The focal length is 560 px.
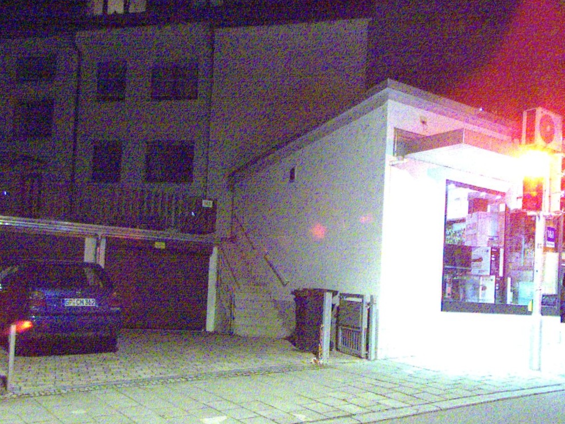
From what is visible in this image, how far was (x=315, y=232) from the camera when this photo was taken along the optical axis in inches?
447

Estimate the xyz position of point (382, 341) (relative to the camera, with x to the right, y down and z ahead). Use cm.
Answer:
(158, 202, 921)

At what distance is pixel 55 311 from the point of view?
293 inches

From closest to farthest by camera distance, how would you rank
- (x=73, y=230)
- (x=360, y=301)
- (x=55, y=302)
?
(x=55, y=302), (x=360, y=301), (x=73, y=230)

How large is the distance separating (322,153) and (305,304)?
303 cm

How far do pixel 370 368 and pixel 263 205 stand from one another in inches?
271

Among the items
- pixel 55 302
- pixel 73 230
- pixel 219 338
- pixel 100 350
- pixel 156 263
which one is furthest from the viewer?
pixel 156 263

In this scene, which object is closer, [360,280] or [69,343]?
[69,343]

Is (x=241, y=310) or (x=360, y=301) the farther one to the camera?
(x=241, y=310)

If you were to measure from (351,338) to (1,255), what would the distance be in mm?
7517

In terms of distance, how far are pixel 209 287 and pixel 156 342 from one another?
4365mm

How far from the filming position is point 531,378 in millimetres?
8034

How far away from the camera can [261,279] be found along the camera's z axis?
45.7 ft

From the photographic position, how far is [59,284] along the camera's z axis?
7642 millimetres

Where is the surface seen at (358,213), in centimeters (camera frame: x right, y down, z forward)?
(126, 5, 994)

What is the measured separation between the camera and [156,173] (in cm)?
1993

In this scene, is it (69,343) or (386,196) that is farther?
(386,196)

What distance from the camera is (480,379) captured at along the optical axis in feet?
25.4

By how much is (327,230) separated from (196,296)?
13.8 feet

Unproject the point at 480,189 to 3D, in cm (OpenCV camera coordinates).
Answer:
(390, -39, 1207)

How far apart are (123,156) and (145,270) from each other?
22.3 feet

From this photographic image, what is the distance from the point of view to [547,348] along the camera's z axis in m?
10.7

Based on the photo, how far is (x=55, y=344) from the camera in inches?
331
